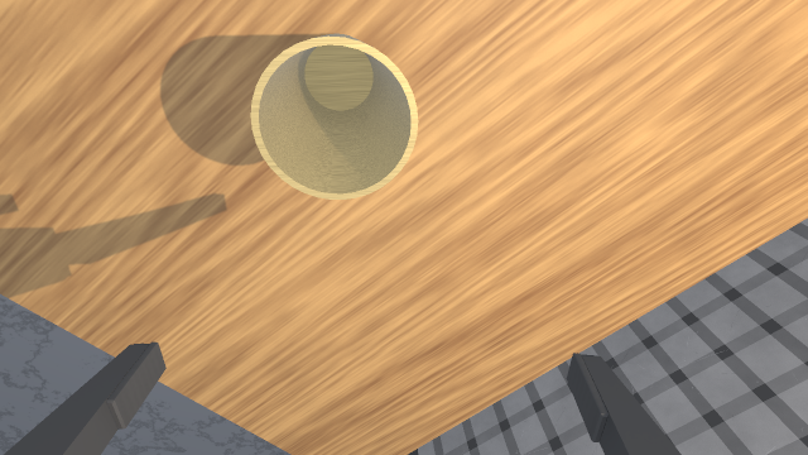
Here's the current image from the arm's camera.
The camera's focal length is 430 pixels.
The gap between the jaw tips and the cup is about 7 inches.
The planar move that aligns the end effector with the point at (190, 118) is 5 inches to the left and 1 inch up.
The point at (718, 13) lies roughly 13 inches from the fingertips.
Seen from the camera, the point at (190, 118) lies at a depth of 11 inches.
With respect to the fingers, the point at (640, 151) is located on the right.
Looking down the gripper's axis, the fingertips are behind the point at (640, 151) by 9 inches.
